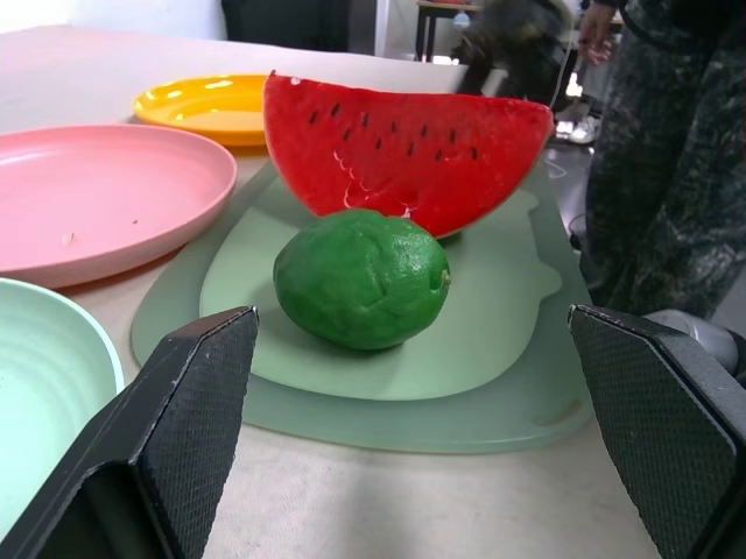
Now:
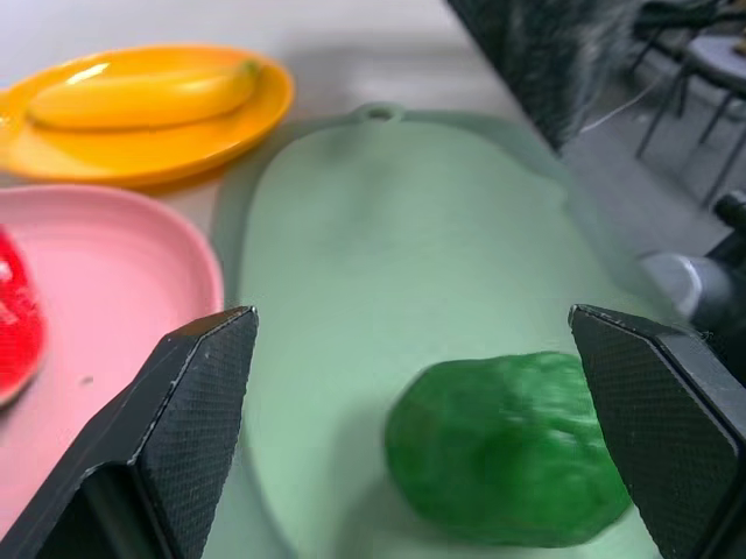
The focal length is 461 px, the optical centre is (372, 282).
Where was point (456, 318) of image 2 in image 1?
hidden
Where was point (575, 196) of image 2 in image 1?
[552, 212]
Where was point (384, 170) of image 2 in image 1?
hidden
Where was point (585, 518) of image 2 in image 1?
[374, 310]
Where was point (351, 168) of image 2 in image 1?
hidden
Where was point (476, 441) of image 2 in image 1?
[317, 245]
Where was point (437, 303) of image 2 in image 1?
hidden
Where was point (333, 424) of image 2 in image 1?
[268, 282]
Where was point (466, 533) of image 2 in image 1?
[303, 323]
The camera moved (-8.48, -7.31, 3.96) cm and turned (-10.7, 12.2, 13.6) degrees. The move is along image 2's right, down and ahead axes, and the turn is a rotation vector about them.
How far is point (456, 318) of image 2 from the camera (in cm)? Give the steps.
Match in image 1: hidden, so can't triangulate
Depth by eye ≈ 20.2 cm
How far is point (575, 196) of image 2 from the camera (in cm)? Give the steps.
Match in image 1: (552, 212)
Lens distortion: small
With the camera's turn undone = (552, 212) rotated by (10.7, -12.2, -13.6) degrees = (422, 98)
Disparity in x = 422 - 575 = -153 px
Pixels from centre = 422 - 372 = 50 px
Depth = (focal length * move right - pixels from centre * move ahead) / disparity = (461 * (-8.48) - 50 * 3.96) / (-153) = (-3909.28 - 198) / (-153) = -4107.28 / (-153) = 26.8 cm
